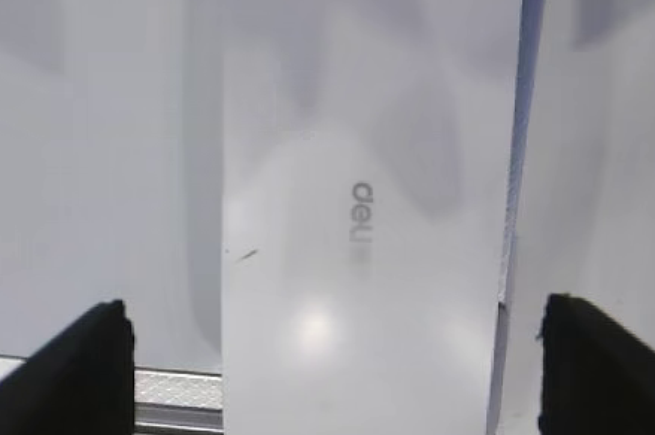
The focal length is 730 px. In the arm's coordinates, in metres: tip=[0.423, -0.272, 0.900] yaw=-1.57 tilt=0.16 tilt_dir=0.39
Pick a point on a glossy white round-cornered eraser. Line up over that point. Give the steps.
Glossy white round-cornered eraser: pixel (372, 24)
Going straight down, the gripper lands at: (341, 256)
Error right in the image ≈ 0.006 m
Error up in the image ≈ 0.049 m
Image right, in the arm's axes = (cos(yaw), sin(yaw)) = (cos(-1.57), sin(-1.57)) = (0.001, -1.000)
Image up, in the arm's axes = (-sin(yaw), cos(yaw)) = (1.000, 0.001)
Move = error right × image right + error up × image up = 0.006 × (0.001, -1.000) + 0.049 × (1.000, 0.001) = (0.049, -0.006) m
Goal = tip + move = (0.423, -0.272) + (0.049, -0.006) = (0.472, -0.278) m
Length of the move = √(0.049² + (-0.006)²) = 0.049 m
Lined up already (within 0.02 m)? 0.049 ≥ 0.02, so no
